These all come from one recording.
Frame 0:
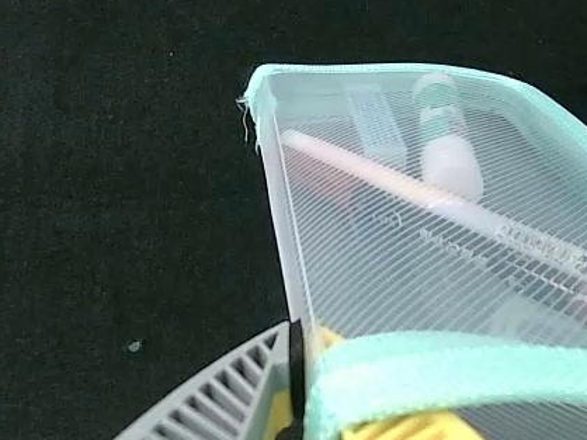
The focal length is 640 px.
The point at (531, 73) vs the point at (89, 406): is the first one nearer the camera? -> no
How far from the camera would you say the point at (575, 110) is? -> The camera is separated from the point at (575, 110) by 301 millimetres.
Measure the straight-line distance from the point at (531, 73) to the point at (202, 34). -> A straight line from the point at (531, 73) to the point at (202, 34) would be 158 millimetres long.
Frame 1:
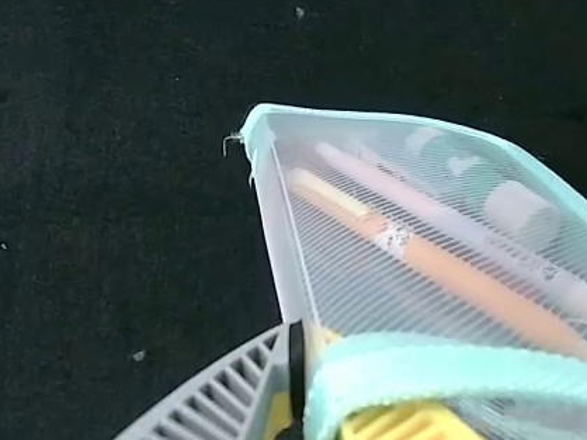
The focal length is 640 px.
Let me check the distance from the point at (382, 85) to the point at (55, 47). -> The direct distance between the point at (382, 85) and the point at (55, 47) works out to 163 millimetres.
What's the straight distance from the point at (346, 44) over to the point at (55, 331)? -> A straight line from the point at (346, 44) to the point at (55, 331) would be 196 millimetres long.
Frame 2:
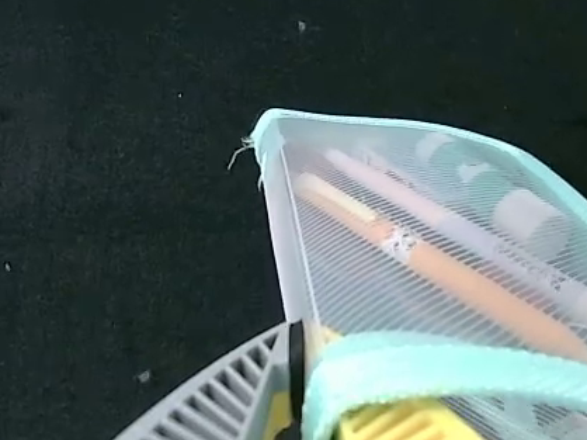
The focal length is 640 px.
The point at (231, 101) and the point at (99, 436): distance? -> The estimated distance from the point at (99, 436) to the point at (231, 101) is 162 millimetres.
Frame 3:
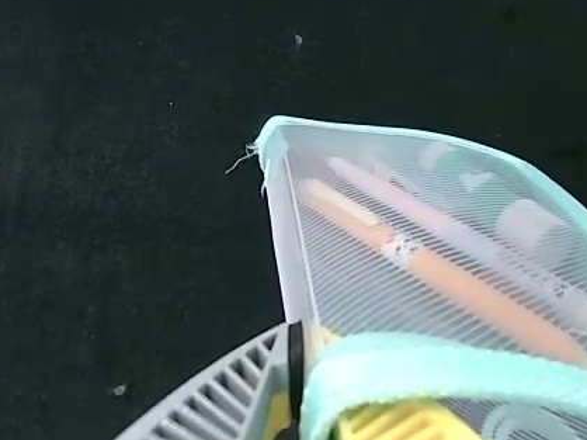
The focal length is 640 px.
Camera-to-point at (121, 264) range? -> The point at (121, 264) appears at a camera distance of 272 millimetres.
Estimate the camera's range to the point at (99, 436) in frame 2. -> The distance from the camera to the point at (99, 436) in frame 2 is 260 millimetres.
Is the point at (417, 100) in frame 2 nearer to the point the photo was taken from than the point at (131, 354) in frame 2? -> no
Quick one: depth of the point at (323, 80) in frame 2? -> The point at (323, 80) in frame 2 lies at roughly 321 millimetres from the camera.
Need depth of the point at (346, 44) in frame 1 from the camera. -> Measured from the camera, the point at (346, 44) in frame 1 is 332 millimetres away.
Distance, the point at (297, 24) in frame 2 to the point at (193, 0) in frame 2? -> Measured point to point, the point at (297, 24) in frame 2 and the point at (193, 0) in frame 2 are 55 millimetres apart.
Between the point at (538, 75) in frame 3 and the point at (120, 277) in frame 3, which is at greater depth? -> Measured from the camera, the farther of the point at (538, 75) in frame 3 and the point at (120, 277) in frame 3 is the point at (538, 75) in frame 3.
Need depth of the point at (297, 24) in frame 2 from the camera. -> By my estimate, the point at (297, 24) in frame 2 is 333 millimetres from the camera.
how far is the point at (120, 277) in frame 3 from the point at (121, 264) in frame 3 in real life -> As the crow flies, the point at (121, 264) in frame 3 to the point at (120, 277) in frame 3 is 5 millimetres.
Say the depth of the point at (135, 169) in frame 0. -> The distance from the camera to the point at (135, 169) in frame 0 is 287 millimetres.
